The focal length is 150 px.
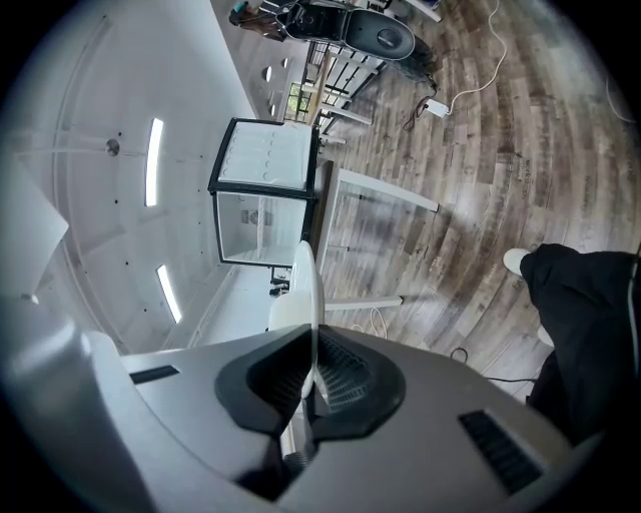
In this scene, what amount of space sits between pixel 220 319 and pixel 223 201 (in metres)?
4.738

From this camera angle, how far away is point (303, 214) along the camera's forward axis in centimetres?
72.1

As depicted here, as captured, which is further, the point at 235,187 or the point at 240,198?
the point at 240,198

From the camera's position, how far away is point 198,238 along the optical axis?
4316 mm

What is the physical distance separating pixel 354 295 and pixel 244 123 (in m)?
1.834

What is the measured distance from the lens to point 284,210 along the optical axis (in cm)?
89.8

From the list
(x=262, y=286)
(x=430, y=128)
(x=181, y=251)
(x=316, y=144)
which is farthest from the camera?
(x=262, y=286)

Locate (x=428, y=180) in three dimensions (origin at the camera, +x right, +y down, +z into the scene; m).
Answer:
(0.762, -0.508, 0.871)

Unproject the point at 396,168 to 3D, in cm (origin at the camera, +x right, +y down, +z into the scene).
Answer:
(70.0, -77.2, 119.5)

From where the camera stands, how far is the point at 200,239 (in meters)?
4.436

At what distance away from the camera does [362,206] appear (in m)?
1.778

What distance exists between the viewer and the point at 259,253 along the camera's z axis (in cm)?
85.9

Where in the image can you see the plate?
(308, 290)

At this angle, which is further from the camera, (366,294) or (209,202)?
(209,202)

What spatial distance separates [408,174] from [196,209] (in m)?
5.496

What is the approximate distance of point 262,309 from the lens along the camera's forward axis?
4635 mm

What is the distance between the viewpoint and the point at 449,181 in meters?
0.712

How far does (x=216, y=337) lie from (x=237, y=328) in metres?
0.664
